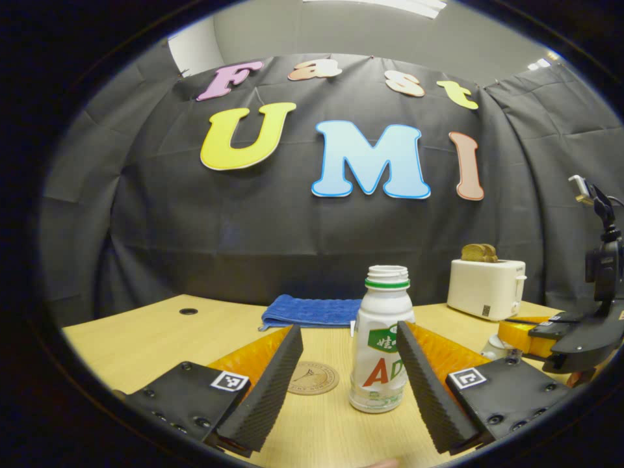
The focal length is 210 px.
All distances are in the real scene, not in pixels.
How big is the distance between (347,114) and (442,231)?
562mm

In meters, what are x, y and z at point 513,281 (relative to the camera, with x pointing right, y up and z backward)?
(0.453, -0.124, -0.296)

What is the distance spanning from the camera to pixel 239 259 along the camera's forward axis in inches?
23.77

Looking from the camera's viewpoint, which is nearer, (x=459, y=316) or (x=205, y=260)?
(x=459, y=316)

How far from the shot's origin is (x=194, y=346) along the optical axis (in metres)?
0.324

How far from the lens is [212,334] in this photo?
0.391 m

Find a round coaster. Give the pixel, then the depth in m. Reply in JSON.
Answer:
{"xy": [312, 377], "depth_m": 0.253}

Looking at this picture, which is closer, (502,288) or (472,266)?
(502,288)

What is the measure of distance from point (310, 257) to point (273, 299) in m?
0.187

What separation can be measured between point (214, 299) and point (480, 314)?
0.810 meters

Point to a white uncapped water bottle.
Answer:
(381, 351)

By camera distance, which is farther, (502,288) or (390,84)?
(390,84)

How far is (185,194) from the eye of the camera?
0.634 m

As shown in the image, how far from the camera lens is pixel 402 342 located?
4.43 inches

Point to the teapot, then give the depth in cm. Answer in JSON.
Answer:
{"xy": [495, 348], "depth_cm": 14.4}

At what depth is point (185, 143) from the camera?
0.656 m

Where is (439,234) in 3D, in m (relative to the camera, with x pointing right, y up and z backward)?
(0.393, 0.000, -0.561)

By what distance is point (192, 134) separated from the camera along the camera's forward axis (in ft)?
2.158

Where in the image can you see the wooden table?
(142,335)

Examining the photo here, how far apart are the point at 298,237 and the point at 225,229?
0.763 feet

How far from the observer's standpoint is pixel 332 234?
1.922 feet
